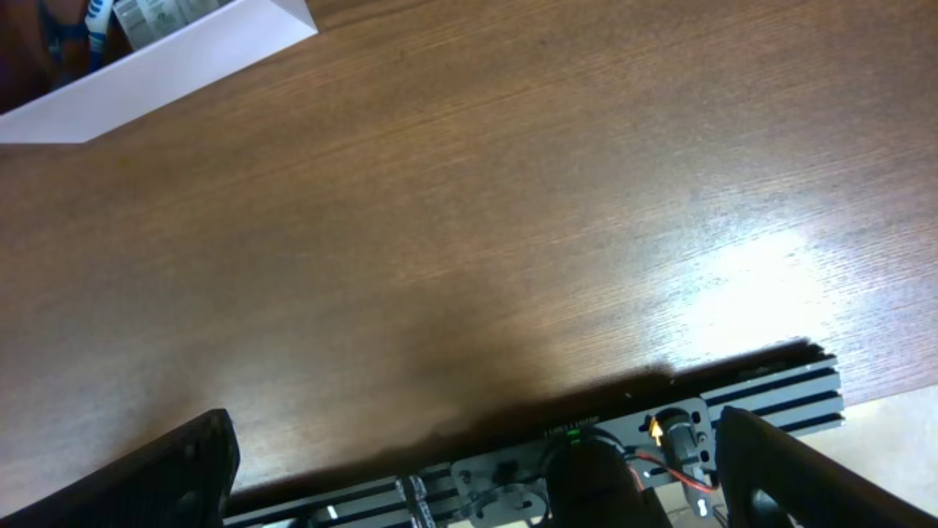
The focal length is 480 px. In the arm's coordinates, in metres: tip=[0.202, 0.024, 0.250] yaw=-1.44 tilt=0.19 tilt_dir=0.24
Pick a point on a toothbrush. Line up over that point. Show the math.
Toothbrush: pixel (95, 41)
Going straight down, the gripper lands at: (475, 225)
Error right in the picture ≈ -0.253 m
Error up in the picture ≈ 0.126 m
Picture right, in the arm's axes = (cos(yaw), sin(yaw)) = (cos(-1.44), sin(-1.44)) = (0.130, -0.991)
Picture up, in the arm's axes = (-sin(yaw), cos(yaw)) = (0.991, 0.130)
Move = error right × picture right + error up × picture up = -0.253 × (0.130, -0.991) + 0.126 × (0.991, 0.130) = (0.092, 0.267) m
Goal = tip + move = (0.202, 0.024) + (0.092, 0.267) = (0.294, 0.291) m
Distance to move = √(0.092² + 0.267²) = 0.282 m
Lined up already (within 0.02 m)? 0.282 ≥ 0.02, so no
